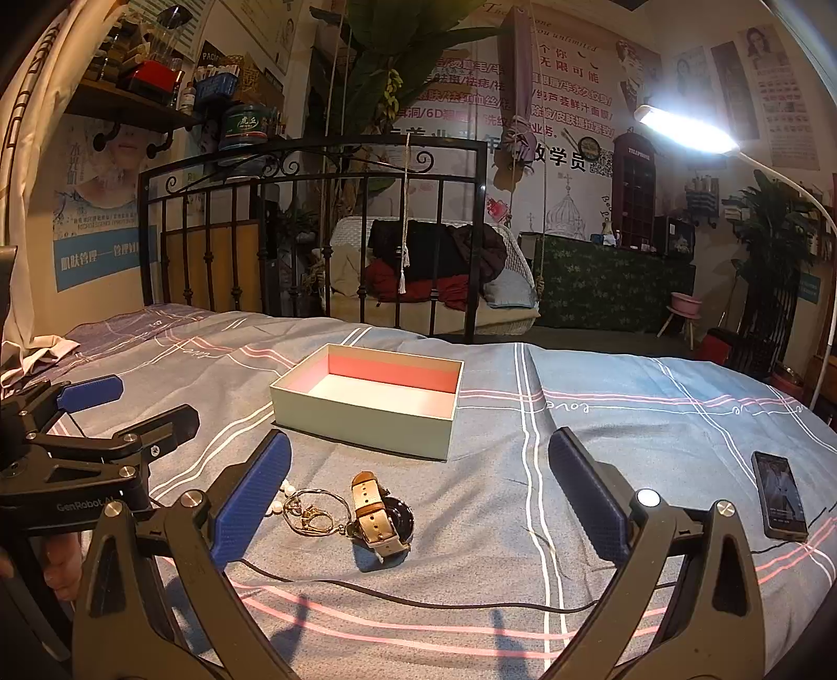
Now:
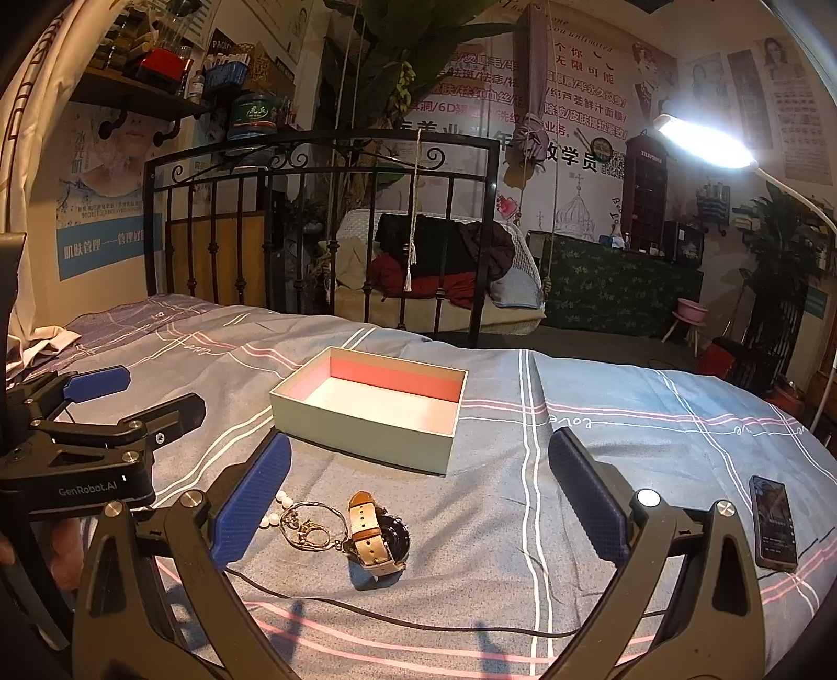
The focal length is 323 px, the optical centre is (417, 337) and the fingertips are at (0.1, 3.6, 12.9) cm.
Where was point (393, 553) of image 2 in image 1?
[397, 530]
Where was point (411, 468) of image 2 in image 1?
[413, 455]
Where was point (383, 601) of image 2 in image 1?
[389, 580]
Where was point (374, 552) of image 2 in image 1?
[378, 527]
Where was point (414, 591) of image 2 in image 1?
[420, 569]
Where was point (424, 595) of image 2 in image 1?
[430, 573]
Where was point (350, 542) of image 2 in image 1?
[353, 525]
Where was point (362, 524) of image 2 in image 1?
[365, 500]
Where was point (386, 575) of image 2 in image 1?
[391, 554]
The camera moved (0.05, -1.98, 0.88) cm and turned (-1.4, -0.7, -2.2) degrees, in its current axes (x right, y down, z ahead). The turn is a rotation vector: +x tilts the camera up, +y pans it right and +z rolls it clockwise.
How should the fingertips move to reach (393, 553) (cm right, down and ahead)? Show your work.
Same point in image 1: (397, 530)
Lens distortion: too large to triangulate
Depth ~ 18.9 cm
Right of the camera ~ -1.7 cm
Down from the camera ~ 15.2 cm
From the fingertips = (right, down, depth) - fingertips = (-1.7, 15.2, 18.9) - (0.1, 3.6, 12.9) = (-1.8, 11.6, 6.0) cm
Between the fingers? no
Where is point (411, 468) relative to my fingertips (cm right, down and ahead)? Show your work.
Same point in image 1: (413, 455)
Lens distortion: too large to triangulate
Depth ~ 30.2 cm
Right of the camera ~ -0.5 cm
Down from the camera ~ 13.0 cm
From the fingertips = (right, down, depth) - fingertips = (-0.5, 13.0, 30.2) - (0.1, 3.6, 12.9) = (-0.6, 9.4, 17.3) cm
Between the fingers? no
